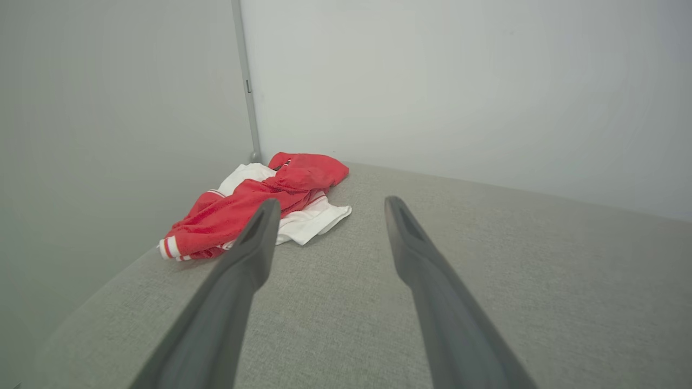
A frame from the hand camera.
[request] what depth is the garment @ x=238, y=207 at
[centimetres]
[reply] roughly 30.6 cm
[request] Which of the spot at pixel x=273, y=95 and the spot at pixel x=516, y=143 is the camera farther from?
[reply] the spot at pixel x=273, y=95
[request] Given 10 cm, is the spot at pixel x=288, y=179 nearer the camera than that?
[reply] no
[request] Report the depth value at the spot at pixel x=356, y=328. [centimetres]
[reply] roughly 22.4 cm
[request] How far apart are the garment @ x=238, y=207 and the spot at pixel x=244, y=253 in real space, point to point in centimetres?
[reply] roughly 24.8 cm
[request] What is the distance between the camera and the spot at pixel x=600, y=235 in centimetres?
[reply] roughly 32.8 cm
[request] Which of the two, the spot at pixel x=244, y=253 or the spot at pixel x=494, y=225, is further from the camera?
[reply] the spot at pixel x=494, y=225
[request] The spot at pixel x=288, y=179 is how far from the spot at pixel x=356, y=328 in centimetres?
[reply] roughly 19.6 cm
